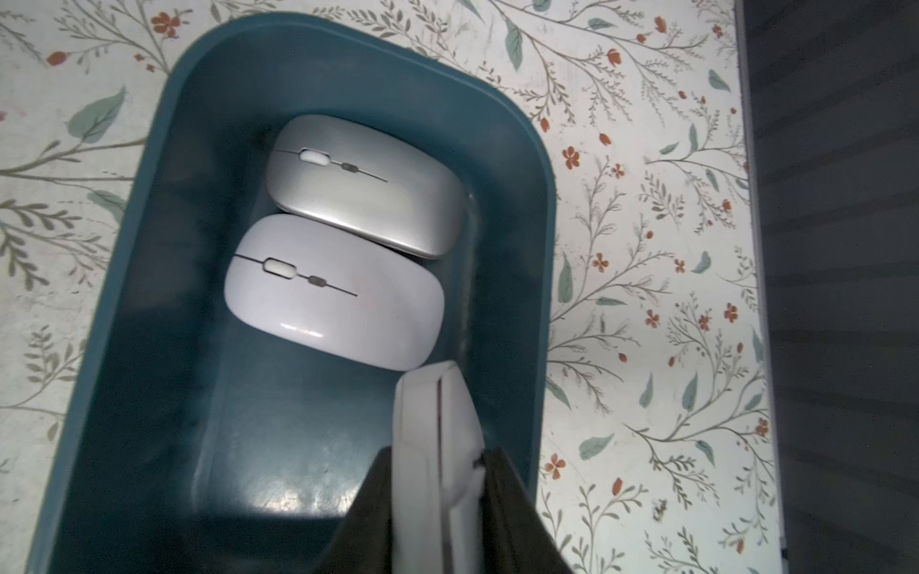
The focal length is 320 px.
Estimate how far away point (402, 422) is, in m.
0.071
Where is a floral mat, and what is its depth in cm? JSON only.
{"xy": [621, 248], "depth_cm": 25.6}
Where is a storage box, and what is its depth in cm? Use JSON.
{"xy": [149, 258], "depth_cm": 11.3}
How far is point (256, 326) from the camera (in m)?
0.155
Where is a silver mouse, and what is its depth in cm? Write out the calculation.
Pixel: (363, 183)
Opposite edges: (273, 150), (464, 217)
Apparent size = √((464 − 273)² + (217 − 150)²) = 202 px
True size ≈ 10.9 cm
Depth = focal length × true size / apparent size = 320 × 10.9 / 202 = 17.3 cm
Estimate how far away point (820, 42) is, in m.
0.341
